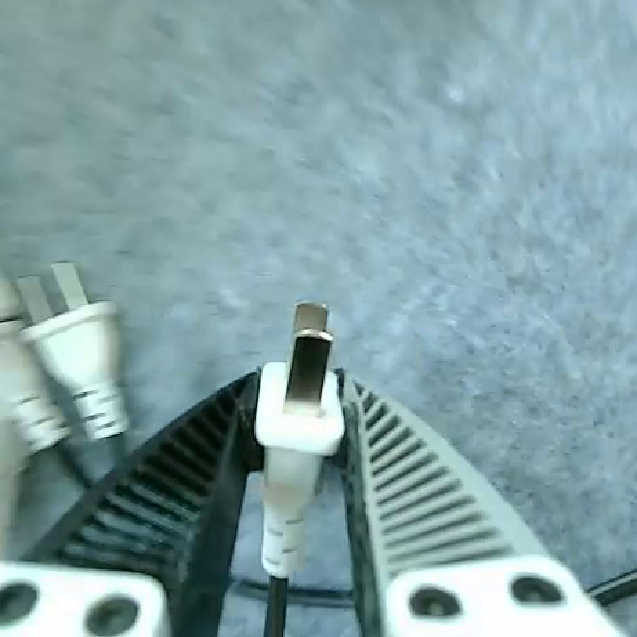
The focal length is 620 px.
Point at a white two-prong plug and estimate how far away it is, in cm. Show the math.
Position in the image: (76, 340)
Edges: (64, 263), (79, 412)
Size in pixels = sqrt((79 - 64)**2 + (412 - 263)**2) = 150 px
Real size ~ 4.3 cm
Depth = focal length * real size / size in pixels = 620 * 4.3 / 150 = 17.8 cm
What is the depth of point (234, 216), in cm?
16.5
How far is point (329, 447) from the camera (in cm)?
11.7
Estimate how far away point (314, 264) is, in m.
0.163
